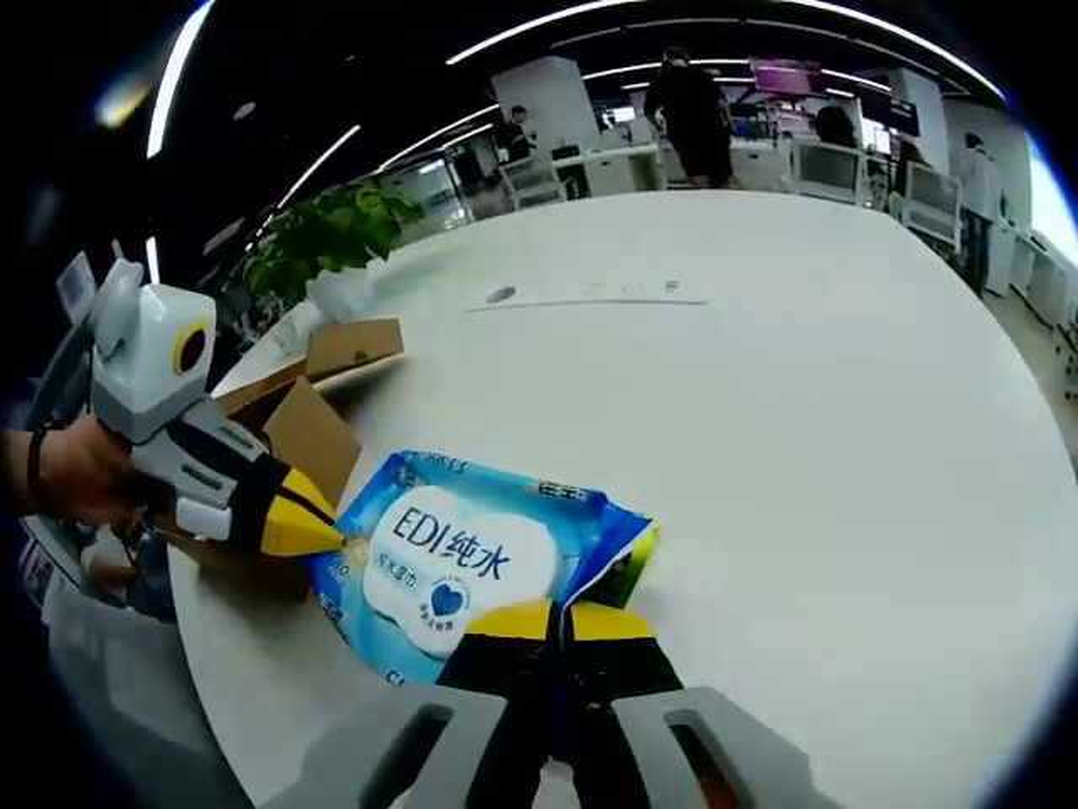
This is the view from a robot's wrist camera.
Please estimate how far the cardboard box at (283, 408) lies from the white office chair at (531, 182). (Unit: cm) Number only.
327
